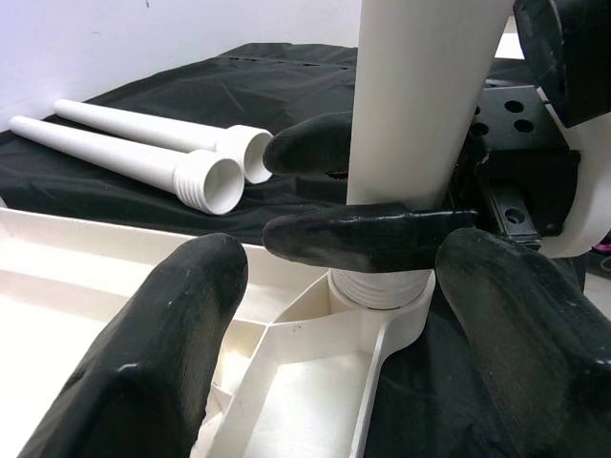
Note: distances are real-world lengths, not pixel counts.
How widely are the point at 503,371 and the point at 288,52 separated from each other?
26.22 inches

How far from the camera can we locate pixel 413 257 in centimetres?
12.5

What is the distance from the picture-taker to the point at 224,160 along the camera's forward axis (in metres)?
0.301

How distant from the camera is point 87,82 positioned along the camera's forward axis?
0.509 m

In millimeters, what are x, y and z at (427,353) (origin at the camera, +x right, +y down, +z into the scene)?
(59, 63, 195)

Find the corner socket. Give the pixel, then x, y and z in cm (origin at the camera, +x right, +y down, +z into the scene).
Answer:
[404, 326], at (4.5, 4.7, 18.5)

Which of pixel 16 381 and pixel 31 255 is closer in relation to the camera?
pixel 16 381

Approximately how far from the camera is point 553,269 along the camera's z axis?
68 mm

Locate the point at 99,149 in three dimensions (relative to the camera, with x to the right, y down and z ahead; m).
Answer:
(-0.192, -0.072, 0.350)

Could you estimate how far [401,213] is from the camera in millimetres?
122

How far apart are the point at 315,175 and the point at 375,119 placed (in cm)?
6.9

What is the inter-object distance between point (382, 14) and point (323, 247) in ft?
0.232

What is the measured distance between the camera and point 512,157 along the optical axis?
0.124 meters

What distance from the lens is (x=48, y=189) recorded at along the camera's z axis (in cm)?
32.5

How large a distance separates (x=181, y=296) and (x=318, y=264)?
3.23 inches

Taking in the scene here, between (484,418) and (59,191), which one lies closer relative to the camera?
(484,418)

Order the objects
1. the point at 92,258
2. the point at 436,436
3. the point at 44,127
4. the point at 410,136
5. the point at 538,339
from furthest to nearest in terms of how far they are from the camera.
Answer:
the point at 44,127 → the point at 92,258 → the point at 436,436 → the point at 410,136 → the point at 538,339

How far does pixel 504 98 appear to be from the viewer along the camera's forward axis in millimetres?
137
